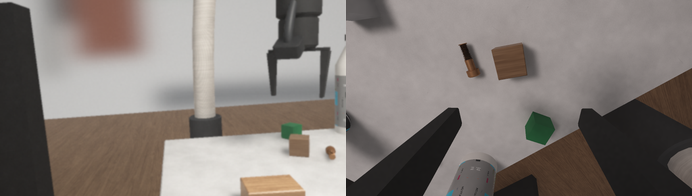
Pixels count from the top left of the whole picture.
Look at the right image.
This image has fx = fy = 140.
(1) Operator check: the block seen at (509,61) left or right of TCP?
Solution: Left
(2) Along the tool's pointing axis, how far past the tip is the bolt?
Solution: 8.6cm
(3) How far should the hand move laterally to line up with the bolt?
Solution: 5.9cm left
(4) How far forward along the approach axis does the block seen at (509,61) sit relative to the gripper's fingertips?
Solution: 6.8cm
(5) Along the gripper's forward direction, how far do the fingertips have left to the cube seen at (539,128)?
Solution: 6.9cm
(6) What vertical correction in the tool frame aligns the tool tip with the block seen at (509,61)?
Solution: 2.1cm up
